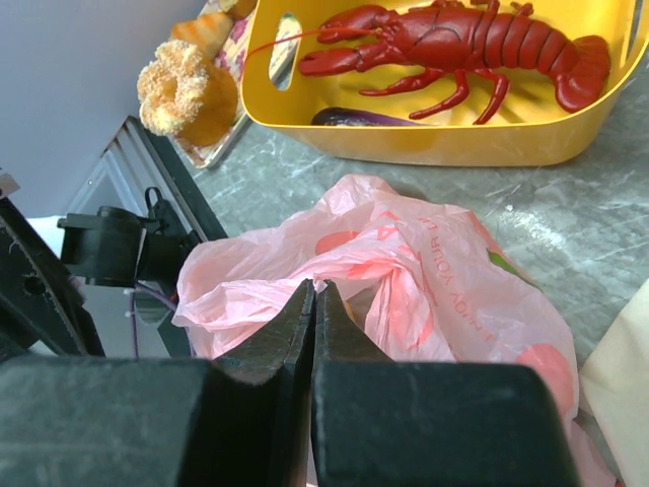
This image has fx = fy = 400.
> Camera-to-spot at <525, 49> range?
12.1 inches
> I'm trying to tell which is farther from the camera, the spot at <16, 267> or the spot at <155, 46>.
the spot at <155, 46>
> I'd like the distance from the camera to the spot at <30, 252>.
7.7 inches
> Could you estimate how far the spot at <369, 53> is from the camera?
14.5 inches
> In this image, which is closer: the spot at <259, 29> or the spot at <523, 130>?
the spot at <523, 130>
